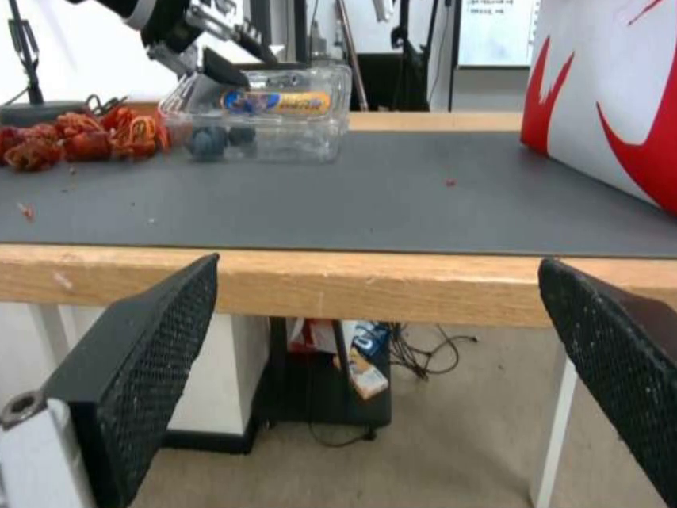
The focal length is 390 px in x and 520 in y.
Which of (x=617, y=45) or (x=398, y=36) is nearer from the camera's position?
(x=617, y=45)

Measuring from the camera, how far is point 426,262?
8.61 inches

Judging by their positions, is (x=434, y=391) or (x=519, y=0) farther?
(x=519, y=0)

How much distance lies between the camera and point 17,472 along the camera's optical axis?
60 millimetres

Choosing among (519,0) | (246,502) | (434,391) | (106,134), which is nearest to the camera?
(106,134)

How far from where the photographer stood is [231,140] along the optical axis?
16.58 inches

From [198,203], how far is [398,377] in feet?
3.953

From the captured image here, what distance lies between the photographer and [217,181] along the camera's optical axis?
1.183 feet

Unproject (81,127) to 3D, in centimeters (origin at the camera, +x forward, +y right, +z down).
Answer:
(44.8, -29.8, -11.0)

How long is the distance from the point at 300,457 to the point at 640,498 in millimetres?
940

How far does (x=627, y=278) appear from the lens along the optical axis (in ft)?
0.649

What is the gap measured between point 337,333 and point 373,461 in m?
0.311

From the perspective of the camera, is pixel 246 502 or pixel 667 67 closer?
pixel 667 67

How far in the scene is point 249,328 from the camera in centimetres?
118.9

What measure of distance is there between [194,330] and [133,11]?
16.96 inches

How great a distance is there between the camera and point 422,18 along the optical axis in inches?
93.57

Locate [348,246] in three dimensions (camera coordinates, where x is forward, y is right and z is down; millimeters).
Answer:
(236, 6, -3)

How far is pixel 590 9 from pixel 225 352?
3.254ft

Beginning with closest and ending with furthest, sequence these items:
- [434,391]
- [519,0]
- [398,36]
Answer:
1. [434,391]
2. [398,36]
3. [519,0]

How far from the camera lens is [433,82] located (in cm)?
252.3

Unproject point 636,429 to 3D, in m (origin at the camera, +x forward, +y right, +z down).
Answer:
(0.078, 0.062, 0.027)

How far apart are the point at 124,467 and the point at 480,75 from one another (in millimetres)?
3077

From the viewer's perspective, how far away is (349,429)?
47.78 inches
